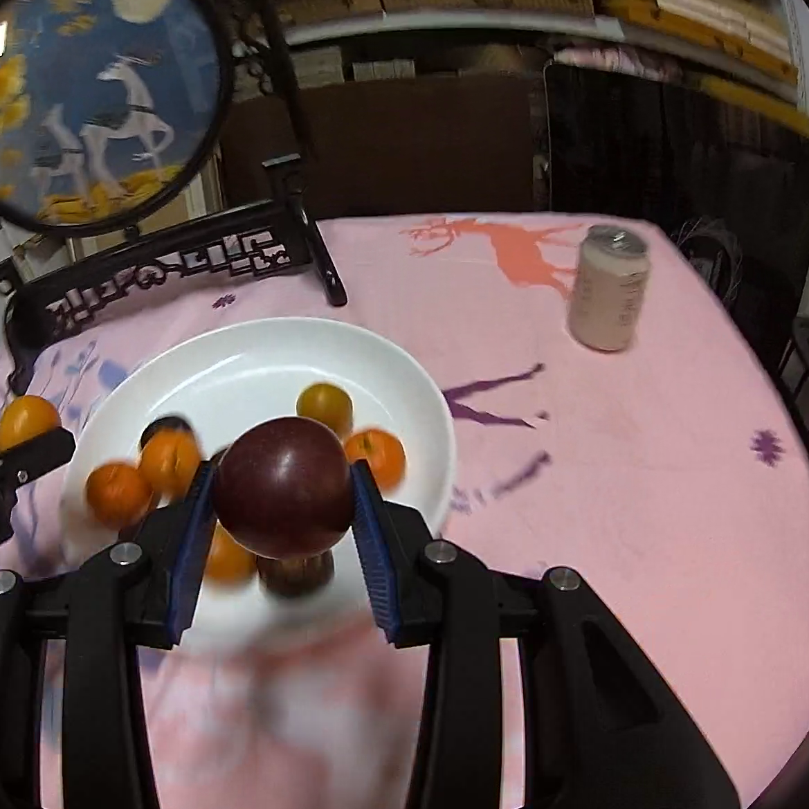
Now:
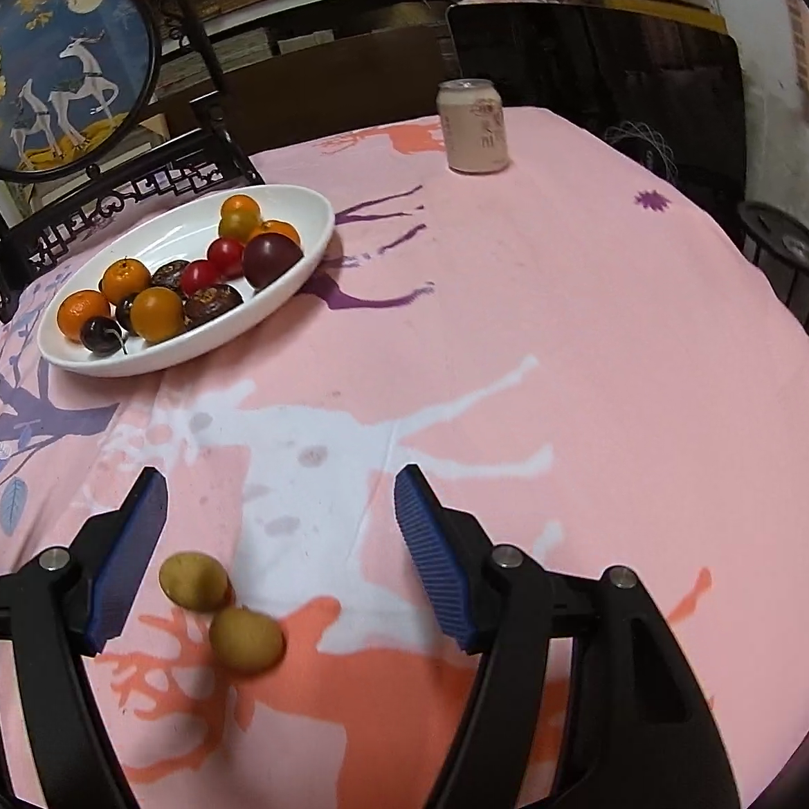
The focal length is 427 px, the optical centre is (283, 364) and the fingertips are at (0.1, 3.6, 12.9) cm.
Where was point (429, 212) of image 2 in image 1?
[553, 426]
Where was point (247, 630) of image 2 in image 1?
out of view
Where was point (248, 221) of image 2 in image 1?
[341, 412]
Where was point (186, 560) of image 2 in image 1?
out of view
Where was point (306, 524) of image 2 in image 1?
out of view
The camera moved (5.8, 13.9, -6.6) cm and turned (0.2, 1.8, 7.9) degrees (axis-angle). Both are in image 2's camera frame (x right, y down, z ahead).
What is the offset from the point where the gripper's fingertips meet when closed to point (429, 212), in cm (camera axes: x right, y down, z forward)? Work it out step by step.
Same point in image 1: (553, 426)
Lens distortion: too large to triangulate
Estimated depth ≈ 31.3 cm
Right of the camera ≈ 11.7 cm
Down from the camera ≈ -12.2 cm
Offset = (right, down, depth) - fingertips = (11.7, -12.2, 31.3) - (0.1, 3.6, 12.9) = (11.6, -15.8, 18.4) cm
Would closing now pinch that exact spot? no
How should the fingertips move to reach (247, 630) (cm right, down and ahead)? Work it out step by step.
Same point in image 1: out of view, so can't triangulate
Estimated depth ≈ 12.0 cm
Right of the camera ≈ -1.2 cm
Down from the camera ≈ 8.7 cm
Offset = (right, down, depth) - fingertips = (-1.2, 8.7, 12.0) - (0.1, 3.6, 12.9) = (-1.3, 5.1, -0.9) cm
Would closing now pinch that exact spot? no
